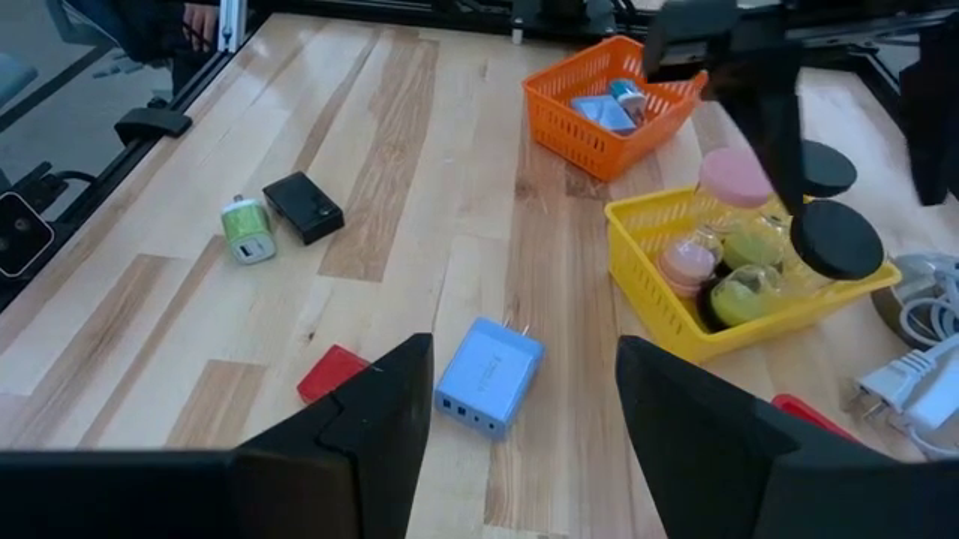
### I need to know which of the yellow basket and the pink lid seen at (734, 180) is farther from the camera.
The yellow basket.

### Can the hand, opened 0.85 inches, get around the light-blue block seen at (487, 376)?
No.

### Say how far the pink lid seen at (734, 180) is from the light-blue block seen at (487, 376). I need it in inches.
7 inches.

